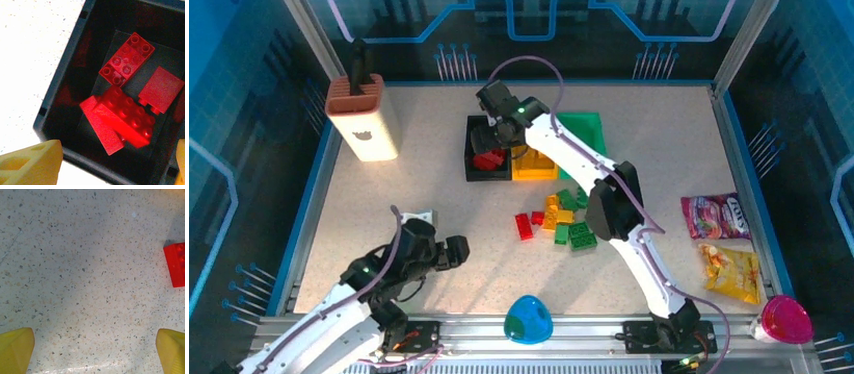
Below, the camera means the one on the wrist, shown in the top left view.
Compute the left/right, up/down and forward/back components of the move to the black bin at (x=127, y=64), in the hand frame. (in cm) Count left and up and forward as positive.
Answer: -1.0, 1.6, 10.7
